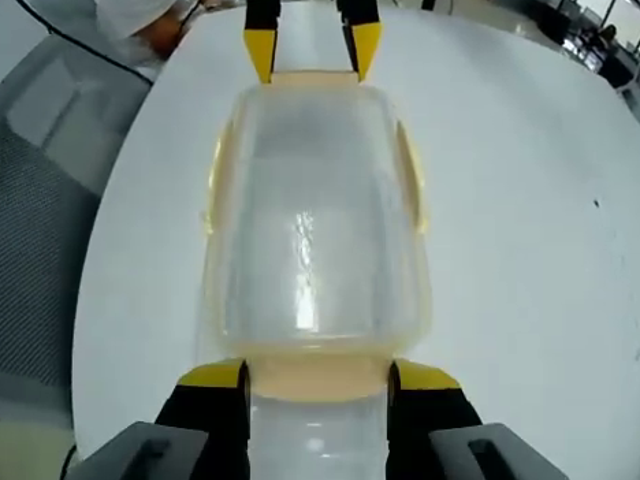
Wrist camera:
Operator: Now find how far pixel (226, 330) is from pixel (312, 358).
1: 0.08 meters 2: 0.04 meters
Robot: 1
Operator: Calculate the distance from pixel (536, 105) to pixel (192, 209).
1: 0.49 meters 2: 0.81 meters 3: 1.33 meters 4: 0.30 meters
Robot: 1
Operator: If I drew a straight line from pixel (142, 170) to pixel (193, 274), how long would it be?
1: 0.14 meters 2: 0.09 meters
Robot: 1
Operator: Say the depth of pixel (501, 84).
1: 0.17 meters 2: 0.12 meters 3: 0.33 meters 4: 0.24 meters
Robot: 3
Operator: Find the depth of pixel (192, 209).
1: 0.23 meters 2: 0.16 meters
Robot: 1
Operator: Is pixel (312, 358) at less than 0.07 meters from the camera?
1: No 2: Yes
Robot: 1
